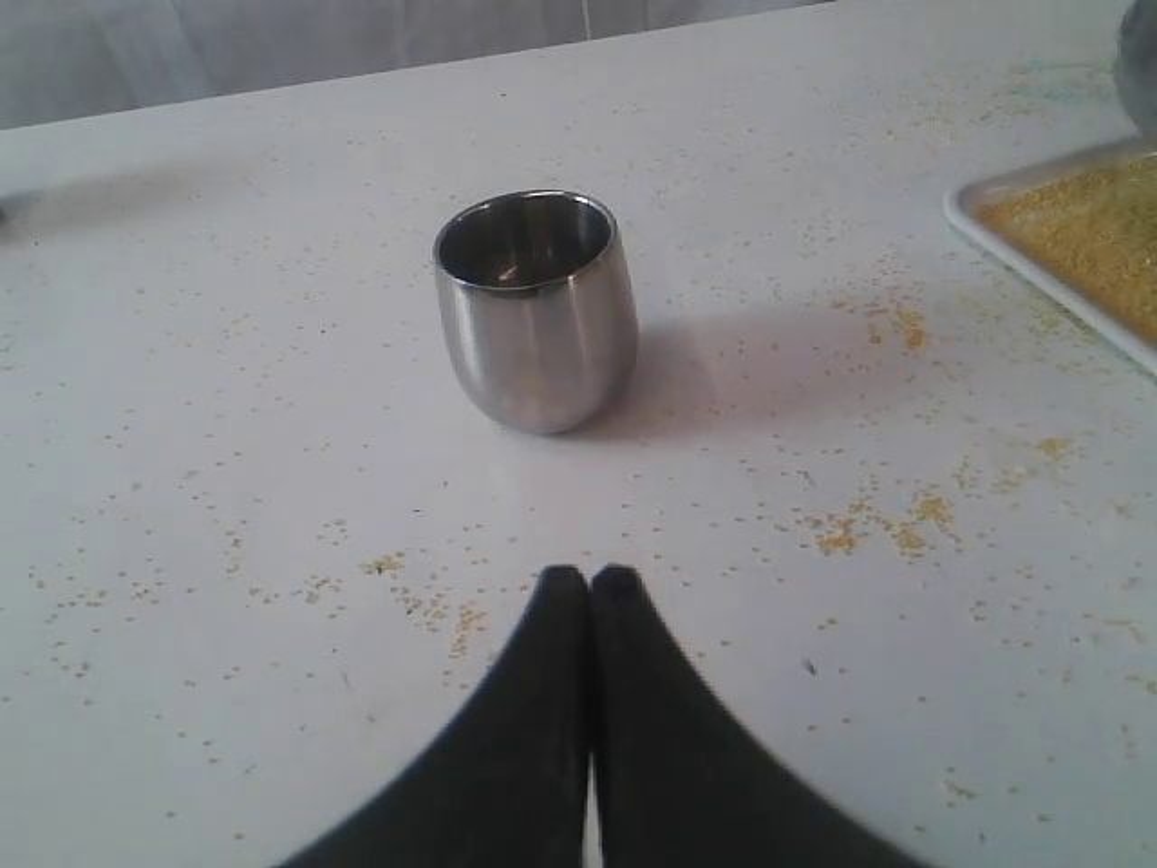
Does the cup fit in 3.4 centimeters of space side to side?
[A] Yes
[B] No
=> B
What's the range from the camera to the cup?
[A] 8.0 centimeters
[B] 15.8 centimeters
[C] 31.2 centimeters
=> C
